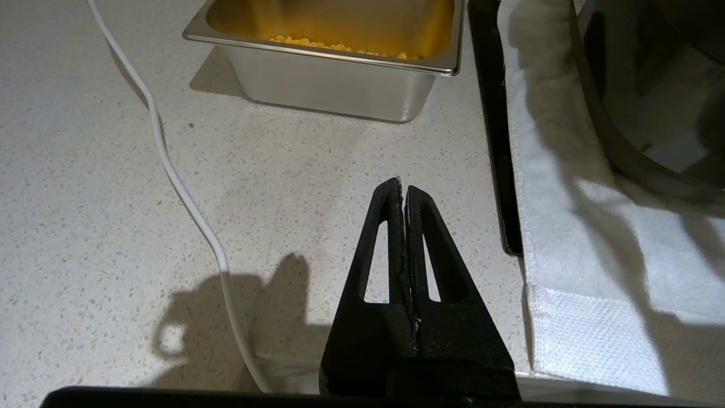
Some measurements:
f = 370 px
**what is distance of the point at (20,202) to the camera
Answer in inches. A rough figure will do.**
13 in

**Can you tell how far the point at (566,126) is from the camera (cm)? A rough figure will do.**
41 cm

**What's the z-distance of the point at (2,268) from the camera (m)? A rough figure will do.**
0.31 m

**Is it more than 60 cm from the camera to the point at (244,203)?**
no

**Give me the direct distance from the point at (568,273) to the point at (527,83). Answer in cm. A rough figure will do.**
24 cm

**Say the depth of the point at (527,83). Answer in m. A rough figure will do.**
0.44 m

